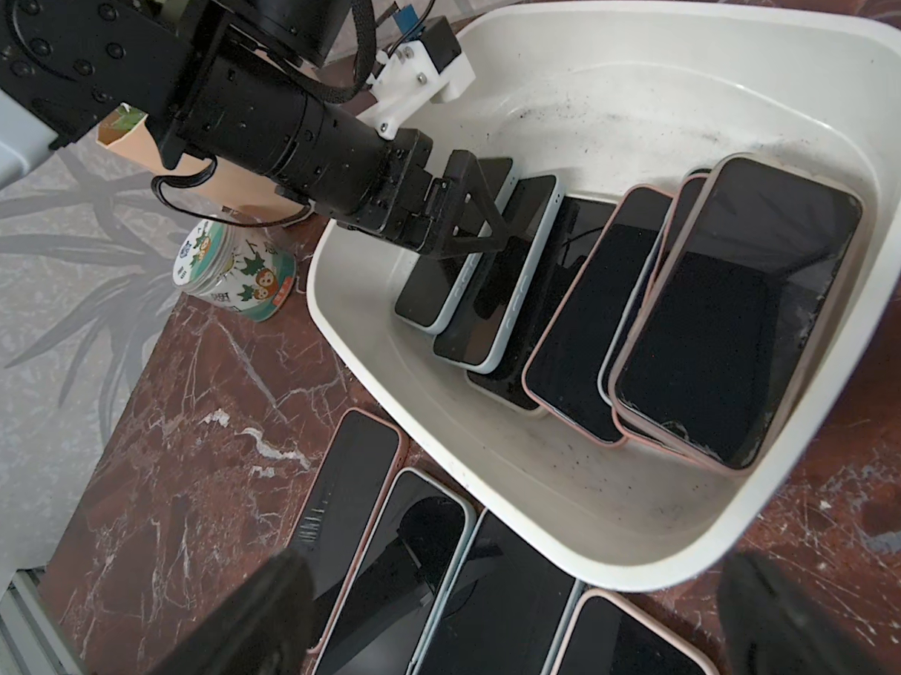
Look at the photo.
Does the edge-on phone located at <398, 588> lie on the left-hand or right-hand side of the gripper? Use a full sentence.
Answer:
To grasp the edge-on phone located at <398, 588>, the jaws have to slide left.
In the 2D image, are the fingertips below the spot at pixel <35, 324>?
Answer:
Yes.
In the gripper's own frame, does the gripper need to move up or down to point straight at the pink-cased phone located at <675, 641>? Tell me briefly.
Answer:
It's down.
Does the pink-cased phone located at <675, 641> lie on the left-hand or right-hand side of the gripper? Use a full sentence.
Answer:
To grasp the pink-cased phone located at <675, 641>, the jaws have to slide right.
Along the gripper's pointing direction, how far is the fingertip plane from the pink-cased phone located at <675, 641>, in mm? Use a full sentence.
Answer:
Measured along the approach axis, the fingertips are short of the pink-cased phone located at <675, 641> by 81 mm.
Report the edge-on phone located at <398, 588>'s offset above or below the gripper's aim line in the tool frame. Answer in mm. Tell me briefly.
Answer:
Move 224 mm down.
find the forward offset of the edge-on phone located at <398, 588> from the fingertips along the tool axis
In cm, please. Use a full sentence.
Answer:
The edge-on phone located at <398, 588> lies ahead of the gripper tips, along the gripper axis, by 14.7 cm.
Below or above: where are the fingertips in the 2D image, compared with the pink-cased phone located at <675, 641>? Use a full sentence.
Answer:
The fingertips appear above the pink-cased phone located at <675, 641> in the 2D image.
